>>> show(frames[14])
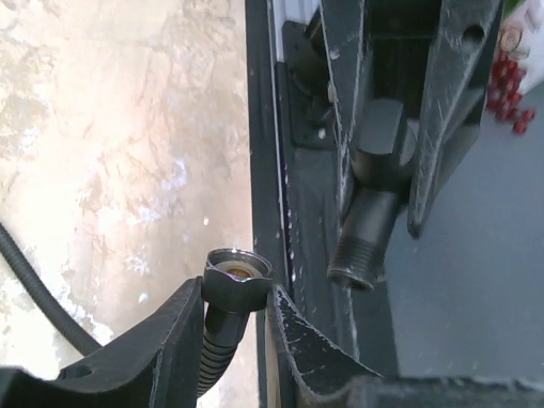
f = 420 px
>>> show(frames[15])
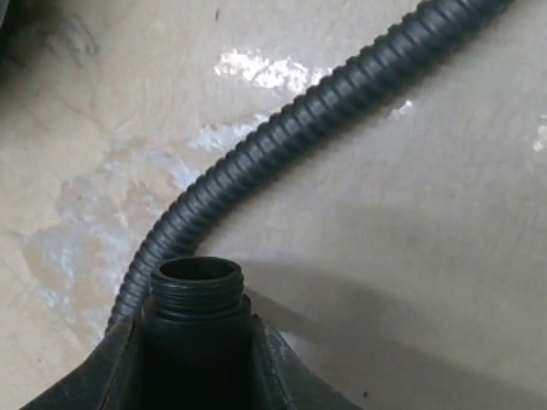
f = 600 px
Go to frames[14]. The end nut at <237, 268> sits 14.0 centimetres from the camera.
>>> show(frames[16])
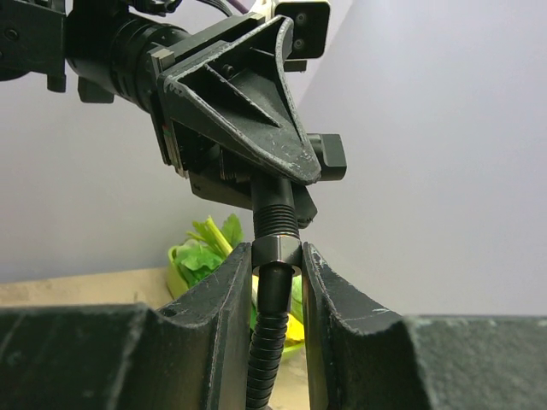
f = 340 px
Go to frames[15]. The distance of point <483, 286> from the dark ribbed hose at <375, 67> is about 5.9 centimetres.
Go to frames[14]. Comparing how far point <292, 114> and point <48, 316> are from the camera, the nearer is point <48, 316>.
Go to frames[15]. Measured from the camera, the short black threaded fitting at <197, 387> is 11.9 centimetres away.
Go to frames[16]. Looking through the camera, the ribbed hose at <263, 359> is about 12.8 centimetres away.
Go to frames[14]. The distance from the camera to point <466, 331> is 47.3 centimetres.
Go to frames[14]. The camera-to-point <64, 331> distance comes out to 33.6 centimetres.
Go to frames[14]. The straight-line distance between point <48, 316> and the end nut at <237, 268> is 27.4 centimetres.
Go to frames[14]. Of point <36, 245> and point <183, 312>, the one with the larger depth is point <36, 245>.
